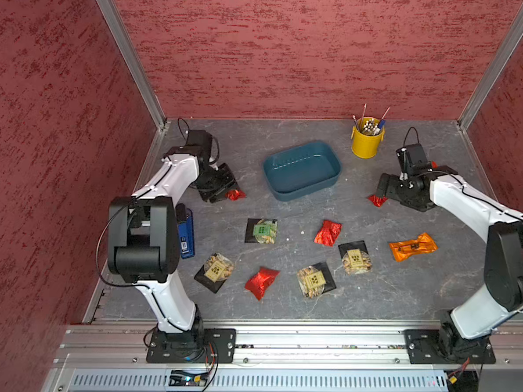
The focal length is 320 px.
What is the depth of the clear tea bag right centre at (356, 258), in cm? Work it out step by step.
Edges: (351, 242), (360, 273)
Real size ≈ 8.8 cm
Apparent size = √((360 - 351)² + (273 - 242)²) = 32 px
Depth = focal length · real size / apparent size = 320 · 8.8 / 32 = 88.0 cm
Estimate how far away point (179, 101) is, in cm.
120.6
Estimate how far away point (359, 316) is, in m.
0.803
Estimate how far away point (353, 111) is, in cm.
124.1
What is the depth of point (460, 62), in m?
1.068
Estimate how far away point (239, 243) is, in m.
0.924
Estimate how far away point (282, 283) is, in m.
0.855
